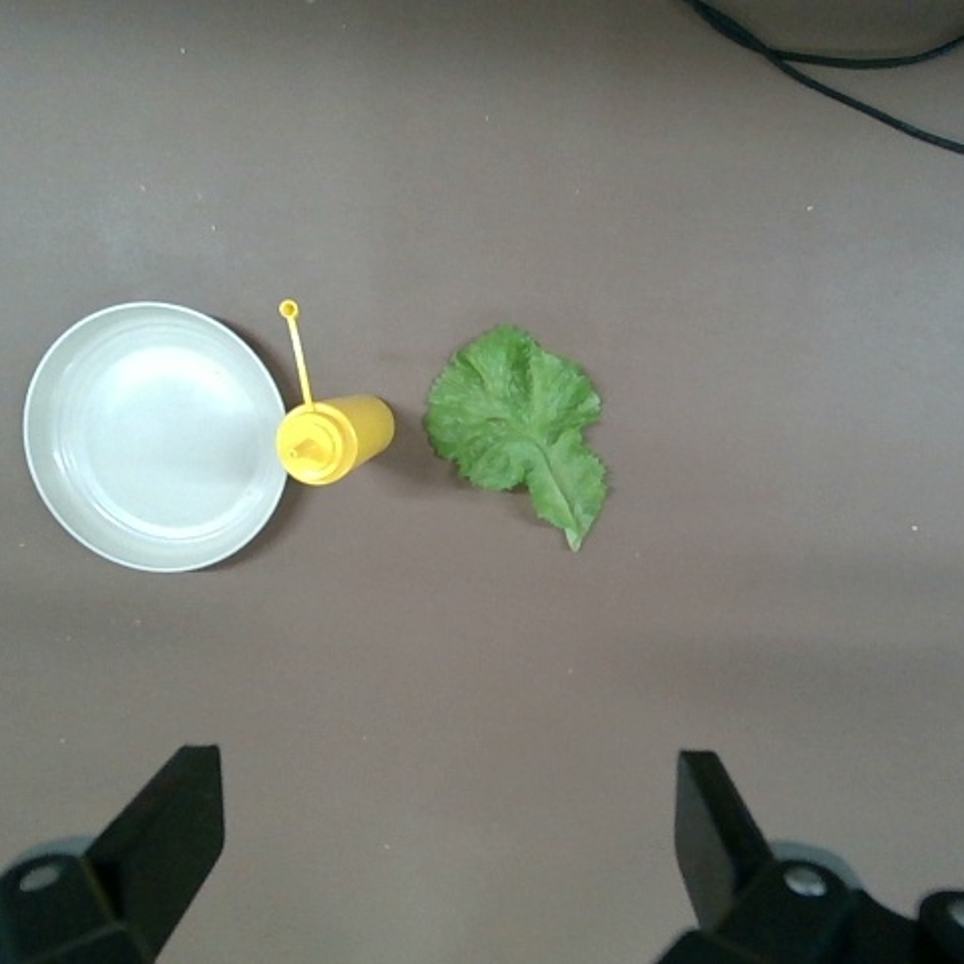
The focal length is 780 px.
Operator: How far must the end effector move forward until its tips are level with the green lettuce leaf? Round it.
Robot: 41 cm.
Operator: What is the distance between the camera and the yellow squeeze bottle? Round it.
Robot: 43 cm.
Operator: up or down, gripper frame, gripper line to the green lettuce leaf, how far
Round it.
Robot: Up 6 cm.
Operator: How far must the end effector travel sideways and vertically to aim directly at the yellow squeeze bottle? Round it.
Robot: Left 8 cm and up 6 cm.
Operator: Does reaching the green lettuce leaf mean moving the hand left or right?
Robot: Right.
